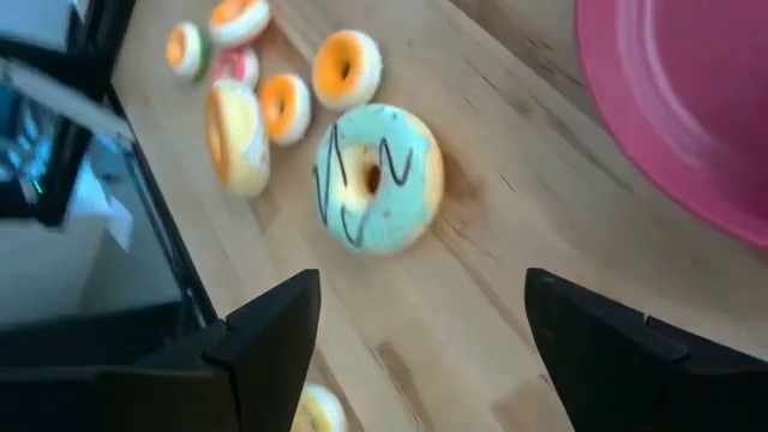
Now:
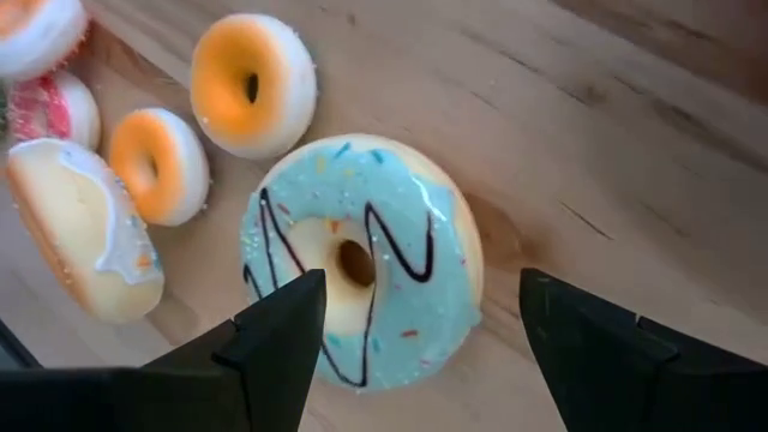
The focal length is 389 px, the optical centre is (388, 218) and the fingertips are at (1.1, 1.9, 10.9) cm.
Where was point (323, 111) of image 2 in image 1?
[381, 92]
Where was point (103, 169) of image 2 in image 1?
[256, 102]
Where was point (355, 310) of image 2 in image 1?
[365, 201]
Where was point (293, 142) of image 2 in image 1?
[359, 105]
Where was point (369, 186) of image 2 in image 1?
[386, 129]
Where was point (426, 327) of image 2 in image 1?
[396, 212]
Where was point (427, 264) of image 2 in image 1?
[404, 175]
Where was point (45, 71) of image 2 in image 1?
[239, 44]
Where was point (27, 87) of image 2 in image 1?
[227, 52]
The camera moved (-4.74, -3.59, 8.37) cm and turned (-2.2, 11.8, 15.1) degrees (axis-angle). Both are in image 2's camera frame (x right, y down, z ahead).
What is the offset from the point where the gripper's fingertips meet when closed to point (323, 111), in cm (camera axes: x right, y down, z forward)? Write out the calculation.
Match in image 1: (381, 92)
Lens distortion: small
With the camera's turn undone = (381, 92) rotated by (2.2, -11.8, -15.1) degrees = (263, 88)
Shift in x = 263 − 323 = -60 px
Pixels from centre = 263 − 388 = -125 px
Depth = (focal length × move right − pixels from centre × move ahead) / shift = (389 × (-4.74) − (-125) × 8.37) / (-60) = (-1843.86 − (-1046.25)) / (-60) = -797.61 / (-60) = 13.3 cm
Right of the camera = (x − centre x) × depth / focal length = (323 − 388) × 13.3 / 389 = -2.2 cm
Down from the camera = (y − centre y) × depth / focal length = (111 − 218) × 13.3 / 389 = -3.7 cm
From the fingertips = (right, down, depth) − fingertips = (-2.2, -3.7, 13.3) − (1.1, 1.9, 10.9) = (-3.3, -5.6, 2.4) cm
Between the fingers? no
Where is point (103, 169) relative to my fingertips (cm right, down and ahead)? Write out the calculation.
Match in image 1: (256, 102)
Lens distortion: small
With the camera's turn undone = (256, 102) rotated by (2.2, -11.8, -15.1) degrees = (125, 127)
Shift in y = 127 − 169 = -42 px
Pixels from centre = 127 − 218 = -91 px
Depth = (focal length × move down − pixels from centre × move ahead) / shift = (389 × (-3.59) − (-91) × 8.37) / (-42) = (-1396.51 − (-761.67)) / (-42) = -634.84 / (-42) = 15.1 cm
Right of the camera ≈ -11.2 cm
Down from the camera ≈ -1.9 cm
From the fingertips = (right, down, depth) − fingertips = (-11.2, -1.9, 15.1) − (1.1, 1.9, 10.9) = (-12.3, -3.8, 4.2) cm
Between the fingers? no
